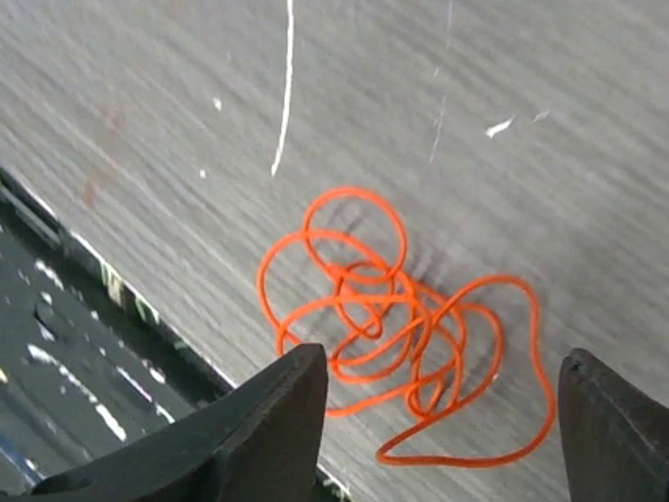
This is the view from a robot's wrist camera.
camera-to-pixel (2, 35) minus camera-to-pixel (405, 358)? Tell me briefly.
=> Estimated 70 mm.
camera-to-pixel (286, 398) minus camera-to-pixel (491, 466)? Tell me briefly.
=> Estimated -74 mm.
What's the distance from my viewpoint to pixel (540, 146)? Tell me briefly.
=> That's 187 mm.
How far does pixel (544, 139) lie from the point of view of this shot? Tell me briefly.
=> 187 mm or so.
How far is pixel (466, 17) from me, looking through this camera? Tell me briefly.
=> About 198 mm.
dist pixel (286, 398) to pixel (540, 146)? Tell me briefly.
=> 112 mm or so.
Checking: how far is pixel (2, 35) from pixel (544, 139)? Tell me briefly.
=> That's roughly 202 mm.
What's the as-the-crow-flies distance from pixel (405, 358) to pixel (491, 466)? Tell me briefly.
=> That's roughly 40 mm.
